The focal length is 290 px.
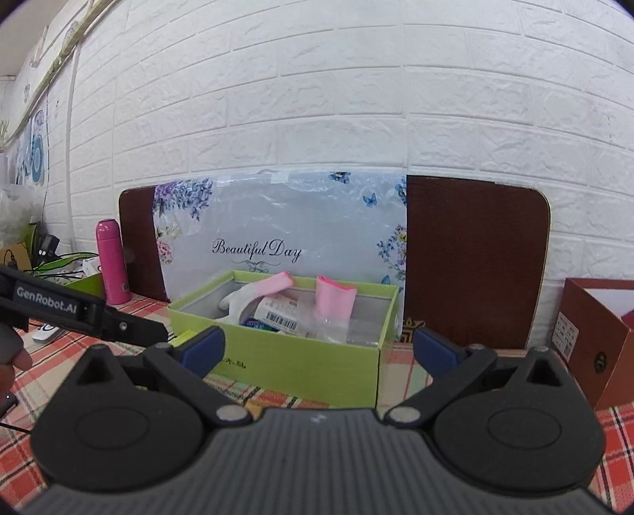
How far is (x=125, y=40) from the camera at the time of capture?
0.51 meters

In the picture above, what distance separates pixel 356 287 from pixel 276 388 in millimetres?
178

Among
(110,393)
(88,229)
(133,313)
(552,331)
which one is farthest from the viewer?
(88,229)

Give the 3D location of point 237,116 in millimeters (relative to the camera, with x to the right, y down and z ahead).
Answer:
(-139, -243, 461)

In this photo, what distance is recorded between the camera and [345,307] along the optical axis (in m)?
0.40

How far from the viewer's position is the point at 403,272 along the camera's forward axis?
1.333ft

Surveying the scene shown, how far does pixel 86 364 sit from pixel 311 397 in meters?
0.28

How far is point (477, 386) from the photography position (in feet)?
0.23

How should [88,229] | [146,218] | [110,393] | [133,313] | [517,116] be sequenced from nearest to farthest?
[110,393]
[517,116]
[133,313]
[146,218]
[88,229]

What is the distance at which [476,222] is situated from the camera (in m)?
0.36

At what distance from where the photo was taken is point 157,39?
0.47 m

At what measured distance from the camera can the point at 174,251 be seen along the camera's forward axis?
1.787 feet

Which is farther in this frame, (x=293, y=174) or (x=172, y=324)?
(x=293, y=174)

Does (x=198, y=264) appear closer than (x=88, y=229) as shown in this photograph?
Yes

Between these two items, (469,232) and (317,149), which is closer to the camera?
(469,232)

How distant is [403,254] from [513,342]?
0.23m

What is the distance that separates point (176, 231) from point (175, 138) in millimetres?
191

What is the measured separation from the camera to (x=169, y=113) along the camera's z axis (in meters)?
0.51

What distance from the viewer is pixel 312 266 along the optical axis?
0.45 m

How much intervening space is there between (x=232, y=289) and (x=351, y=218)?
237mm

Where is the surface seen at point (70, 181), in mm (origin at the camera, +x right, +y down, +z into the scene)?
(-843, -253, 713)

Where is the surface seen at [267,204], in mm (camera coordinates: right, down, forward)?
(-79, -81, 452)

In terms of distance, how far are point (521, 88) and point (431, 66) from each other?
141 mm
